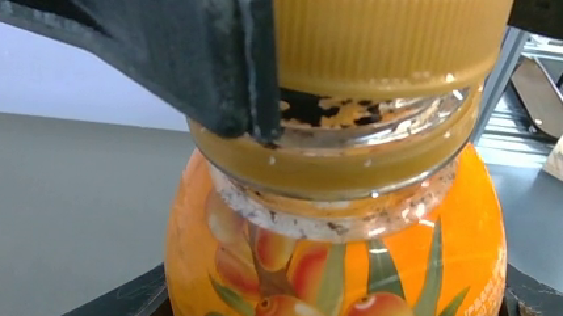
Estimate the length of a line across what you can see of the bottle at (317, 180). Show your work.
Physical size ≈ 5.4 cm
Edge pixels: (186, 167), (495, 198)
Size in pixels = √((495 − 186)² + (198 − 167)²) = 311 px
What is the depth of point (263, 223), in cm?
7.3
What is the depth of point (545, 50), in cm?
130.0
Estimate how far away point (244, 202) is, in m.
0.074
